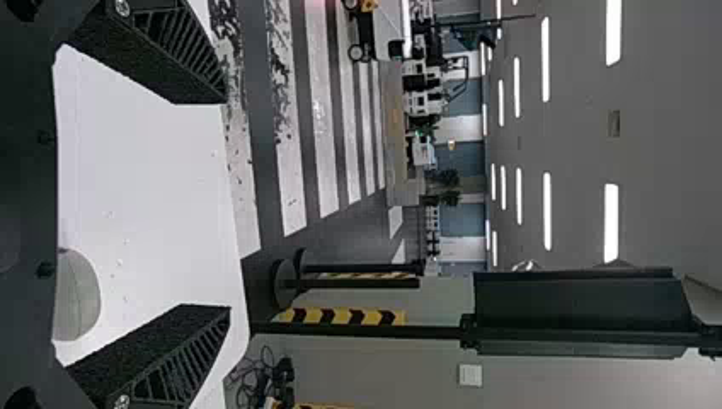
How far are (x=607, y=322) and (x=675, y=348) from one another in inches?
9.87

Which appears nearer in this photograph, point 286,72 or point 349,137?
point 286,72

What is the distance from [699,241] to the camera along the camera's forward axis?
242.4 centimetres

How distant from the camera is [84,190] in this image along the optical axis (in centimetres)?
34.2

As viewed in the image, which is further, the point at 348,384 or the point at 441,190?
the point at 441,190

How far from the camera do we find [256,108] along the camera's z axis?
216.5 cm

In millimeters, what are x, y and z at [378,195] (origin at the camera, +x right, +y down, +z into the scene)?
(192, -124, 5903)

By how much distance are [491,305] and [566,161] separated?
4.339m

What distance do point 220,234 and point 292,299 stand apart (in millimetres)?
2046

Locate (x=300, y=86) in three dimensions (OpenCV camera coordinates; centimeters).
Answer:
(-51.0, -89.9, 284.3)

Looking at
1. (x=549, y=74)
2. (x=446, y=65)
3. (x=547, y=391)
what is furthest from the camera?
(x=446, y=65)

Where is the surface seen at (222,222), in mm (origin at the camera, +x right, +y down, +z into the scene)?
(-214, 29, 547)

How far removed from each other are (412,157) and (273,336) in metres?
7.345

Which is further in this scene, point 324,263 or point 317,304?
point 324,263

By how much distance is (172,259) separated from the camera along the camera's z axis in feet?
1.465

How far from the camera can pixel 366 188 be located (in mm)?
5053

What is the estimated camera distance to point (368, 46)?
434.8cm

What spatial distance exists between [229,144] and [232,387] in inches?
48.19

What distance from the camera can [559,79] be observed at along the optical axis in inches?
203.93

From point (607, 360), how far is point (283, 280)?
6.260ft

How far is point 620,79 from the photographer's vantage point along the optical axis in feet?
11.177

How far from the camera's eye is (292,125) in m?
2.670

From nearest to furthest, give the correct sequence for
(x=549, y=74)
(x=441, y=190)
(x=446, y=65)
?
(x=549, y=74), (x=446, y=65), (x=441, y=190)
